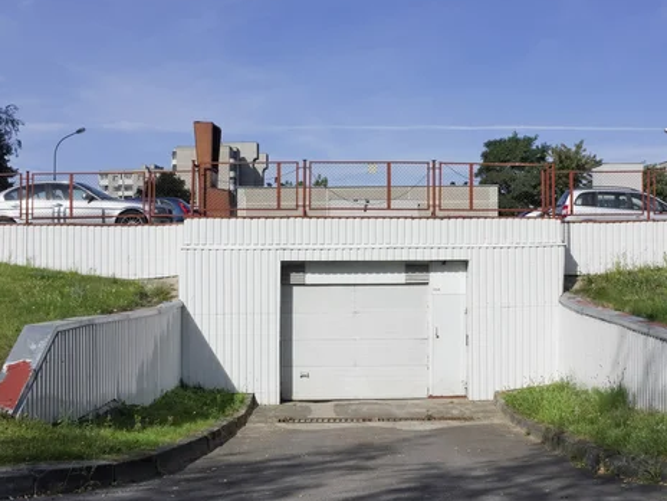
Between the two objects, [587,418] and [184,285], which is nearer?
[587,418]

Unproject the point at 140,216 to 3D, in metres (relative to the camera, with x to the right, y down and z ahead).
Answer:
(-4.45, -0.78, 20.14)

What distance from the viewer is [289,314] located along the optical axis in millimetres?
17407

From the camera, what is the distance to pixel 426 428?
14092 millimetres

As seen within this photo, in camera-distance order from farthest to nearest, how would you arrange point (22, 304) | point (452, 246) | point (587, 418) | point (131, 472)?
point (452, 246)
point (22, 304)
point (587, 418)
point (131, 472)

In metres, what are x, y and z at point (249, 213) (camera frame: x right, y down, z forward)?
(-1.81, -0.79, 18.72)

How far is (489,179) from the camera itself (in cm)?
2556

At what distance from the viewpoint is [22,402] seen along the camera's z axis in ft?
32.4

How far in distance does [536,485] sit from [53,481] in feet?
15.3

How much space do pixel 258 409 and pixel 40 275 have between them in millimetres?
5013

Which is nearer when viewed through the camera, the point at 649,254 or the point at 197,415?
the point at 197,415

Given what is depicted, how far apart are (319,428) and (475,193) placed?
25.3ft

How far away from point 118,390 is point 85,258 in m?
7.03

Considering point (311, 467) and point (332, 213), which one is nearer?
point (311, 467)

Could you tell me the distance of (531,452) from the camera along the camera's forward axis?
36.1 feet

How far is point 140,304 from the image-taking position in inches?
630

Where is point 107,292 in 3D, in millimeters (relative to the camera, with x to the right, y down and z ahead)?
(-4134, 774, 16007)

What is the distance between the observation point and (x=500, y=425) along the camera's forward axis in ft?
46.8

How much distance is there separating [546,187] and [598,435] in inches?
356

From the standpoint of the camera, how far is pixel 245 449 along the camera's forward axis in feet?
38.7

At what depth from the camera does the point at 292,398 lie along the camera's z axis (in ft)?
56.8

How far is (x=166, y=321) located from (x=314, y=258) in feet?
10.8

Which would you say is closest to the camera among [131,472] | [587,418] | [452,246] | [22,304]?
[131,472]
